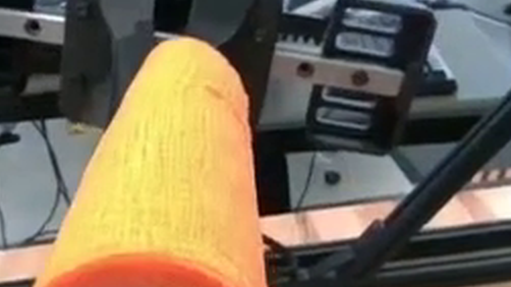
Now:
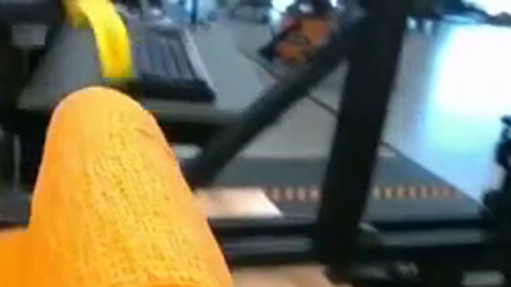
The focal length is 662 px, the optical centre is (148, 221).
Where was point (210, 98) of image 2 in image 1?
[455, 88]
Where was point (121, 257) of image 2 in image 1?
moved
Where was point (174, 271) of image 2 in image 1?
moved
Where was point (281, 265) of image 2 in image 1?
out of view
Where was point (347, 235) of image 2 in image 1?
out of view
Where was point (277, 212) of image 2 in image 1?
out of view
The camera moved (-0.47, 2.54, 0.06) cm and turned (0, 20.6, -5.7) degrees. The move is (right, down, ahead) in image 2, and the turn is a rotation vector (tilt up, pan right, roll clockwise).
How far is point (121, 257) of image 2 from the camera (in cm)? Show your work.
Same point in image 1: it moved, so can't triangulate
Depth ≈ 9.9 cm
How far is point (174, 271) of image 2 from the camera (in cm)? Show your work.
Same point in image 1: it moved, so can't triangulate
Depth ≈ 9.4 cm
